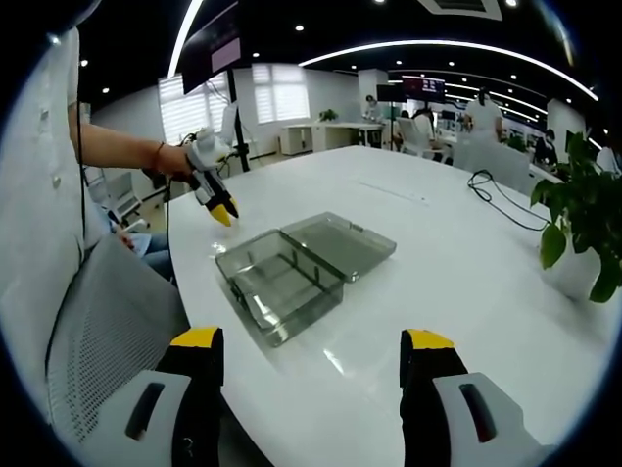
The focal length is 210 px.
is the white desk near [439, 254] closer than 26 inches to the camera
Answer yes or no. Yes
What is the distance between the white desk near [439, 254] and the open smoky plastic box near [293, 269], measured point to point? Roughly is fine. 10 inches
Estimate depth: the open smoky plastic box near [293, 269]. Roughly is fine. 13 inches
What's the depth of point [318, 327] in this frame? Roughly is fine. 9 inches
If I'm looking through this camera, how far away is point [290, 359]? Roughly is fine. 8 inches
Check the photo: how much farther is point [412, 131] than point [304, 176]? Roughly is fine. 40 inches
I need to know which is nearer the camera, point [198, 112] or point [432, 269]. Point [432, 269]
How far away from the viewer does point [173, 237] sit? Roughly is fine. 18 inches
